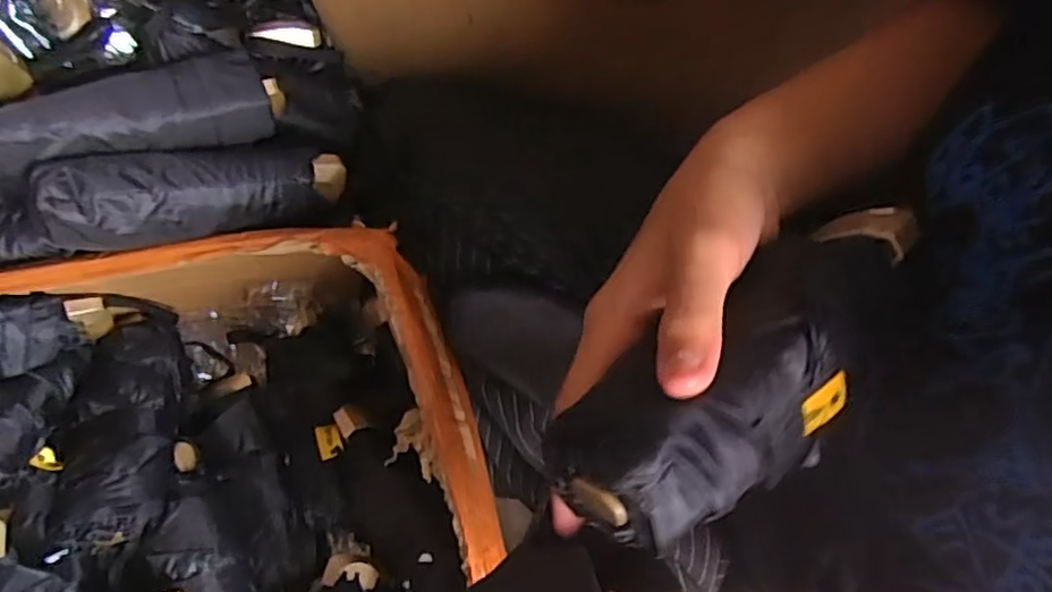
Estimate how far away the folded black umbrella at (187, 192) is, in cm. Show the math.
Edges: (28, 210), (345, 186)
Actual span ≈ 19.5 cm
Apparent span = √((345 − 28)² + (210 − 186)²) = 318 px
Focal length ≈ 690 px
Distance from the camera = focal length × actual span / apparent span = 690 × 19.5 / 318 = 42.3 cm
